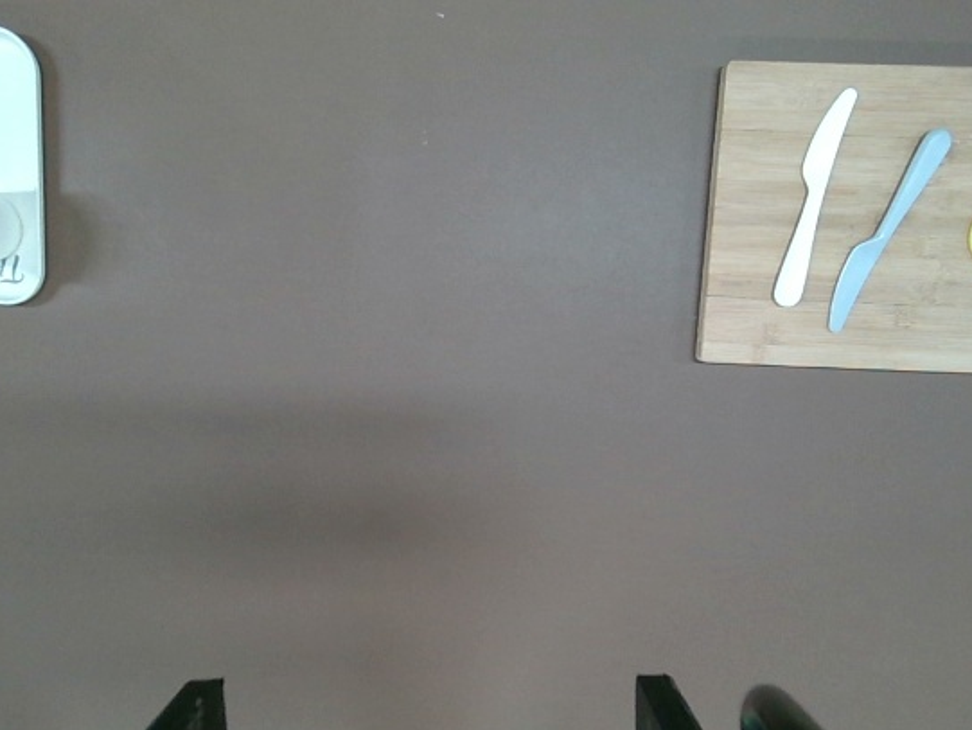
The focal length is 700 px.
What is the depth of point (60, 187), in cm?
58.2
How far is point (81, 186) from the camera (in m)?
0.581
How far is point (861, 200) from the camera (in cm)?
56.4
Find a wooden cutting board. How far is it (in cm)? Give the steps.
Location: (933, 313)
Opposite edges: (871, 367), (881, 65)
Apparent size = sqrt((881 - 871)^2 + (367 - 65)^2) = 302 px
Physical size: about 24.0 cm
Distance = focal length * physical size / apparent size = 700 * 24.0 / 302 = 55.6 cm
